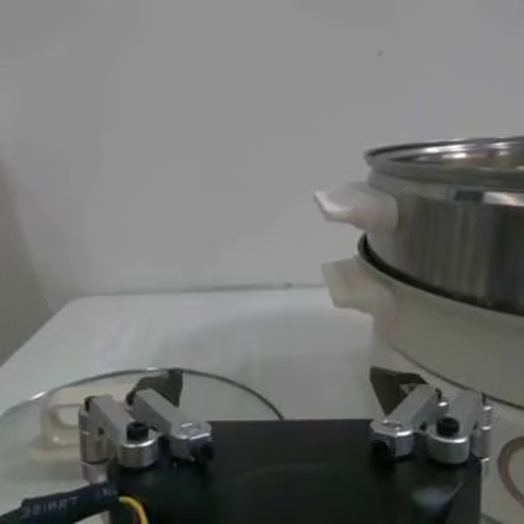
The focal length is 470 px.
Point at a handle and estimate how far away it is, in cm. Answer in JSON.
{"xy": [355, 204], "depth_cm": 29.5}
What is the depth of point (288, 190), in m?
0.662
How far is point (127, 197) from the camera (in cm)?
67.4
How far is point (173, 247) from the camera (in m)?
0.694
